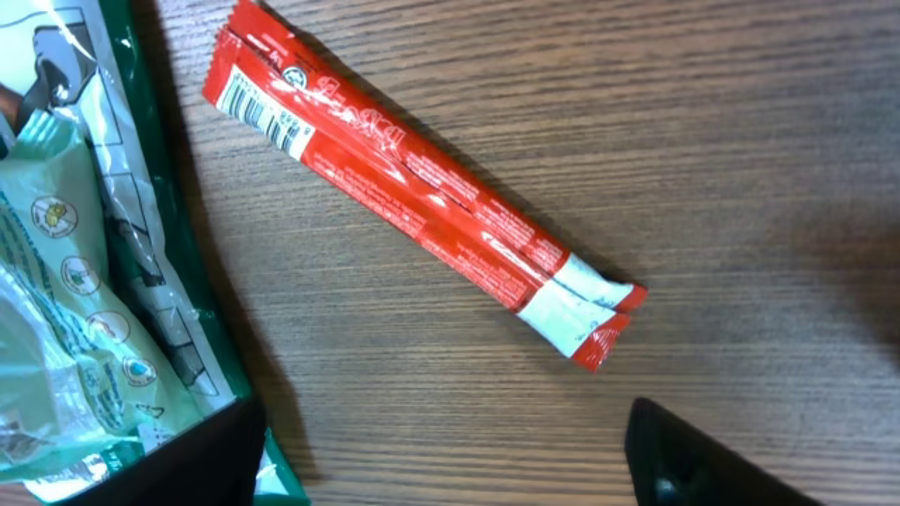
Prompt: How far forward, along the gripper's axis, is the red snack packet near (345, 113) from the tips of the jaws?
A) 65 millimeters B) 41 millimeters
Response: A)

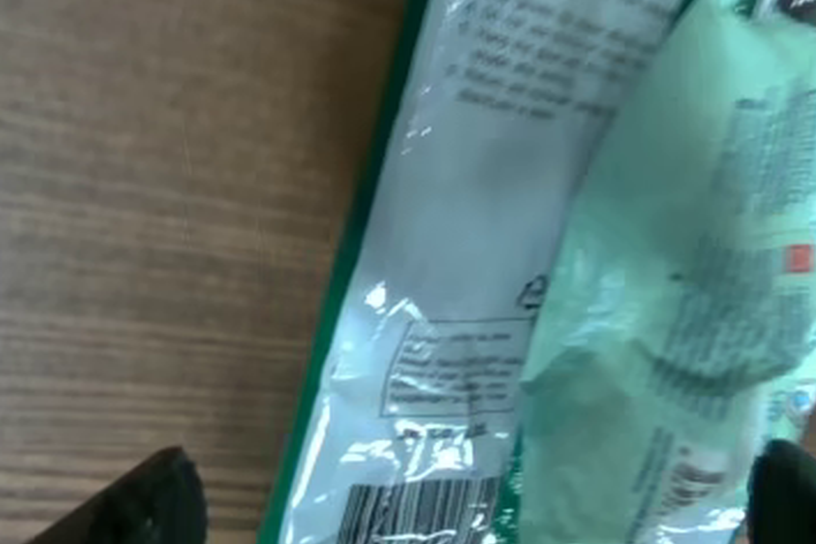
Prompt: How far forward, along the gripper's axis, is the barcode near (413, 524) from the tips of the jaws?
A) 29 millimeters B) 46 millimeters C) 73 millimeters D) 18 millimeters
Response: B)

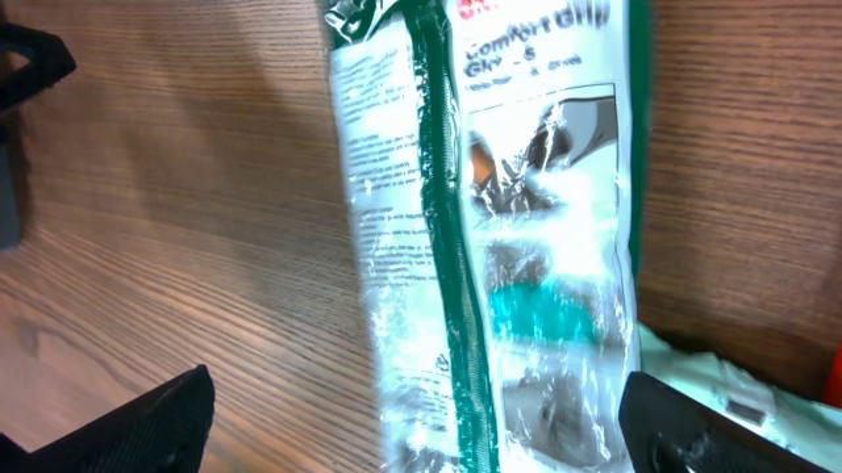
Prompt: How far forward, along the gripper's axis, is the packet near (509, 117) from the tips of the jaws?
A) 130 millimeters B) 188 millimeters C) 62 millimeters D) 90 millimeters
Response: D)

